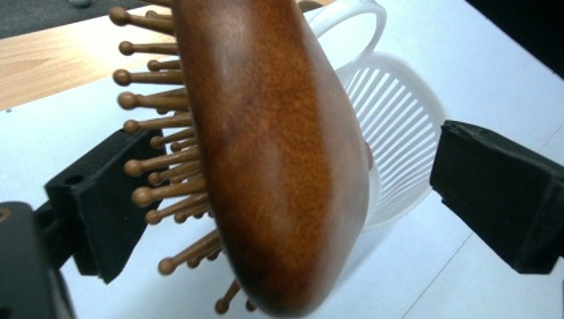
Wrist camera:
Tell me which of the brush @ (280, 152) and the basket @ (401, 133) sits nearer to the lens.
The brush.

